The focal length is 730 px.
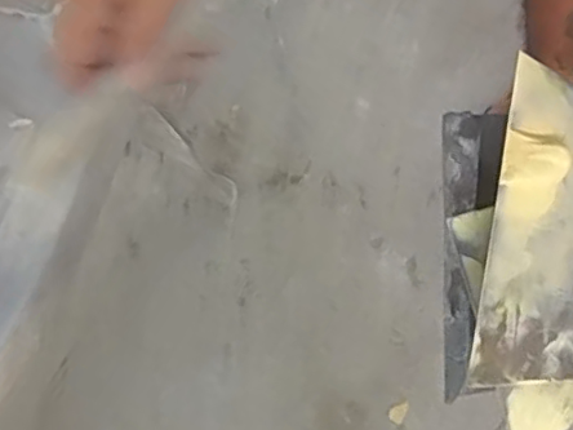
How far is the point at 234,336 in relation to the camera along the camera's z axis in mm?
1027

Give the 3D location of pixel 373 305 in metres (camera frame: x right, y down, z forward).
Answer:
(0.127, 0.126, 1.029)

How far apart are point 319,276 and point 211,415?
0.234 metres

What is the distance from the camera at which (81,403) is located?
1.026 meters

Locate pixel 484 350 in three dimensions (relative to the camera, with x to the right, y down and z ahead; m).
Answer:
(0.084, 0.056, 0.301)

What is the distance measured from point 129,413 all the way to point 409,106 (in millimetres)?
596

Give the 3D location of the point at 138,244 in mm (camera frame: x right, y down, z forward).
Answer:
(-206, 41, 1086)

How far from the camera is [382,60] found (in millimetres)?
1156

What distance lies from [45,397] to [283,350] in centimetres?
32.2

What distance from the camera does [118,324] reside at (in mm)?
1055

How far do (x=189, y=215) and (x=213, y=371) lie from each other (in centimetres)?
23.1

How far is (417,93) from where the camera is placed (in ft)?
3.713

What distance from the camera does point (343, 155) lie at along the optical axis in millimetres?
1105

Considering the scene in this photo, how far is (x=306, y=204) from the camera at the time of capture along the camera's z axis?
1085mm

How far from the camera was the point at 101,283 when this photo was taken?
1071 millimetres

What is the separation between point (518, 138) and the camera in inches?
12.18
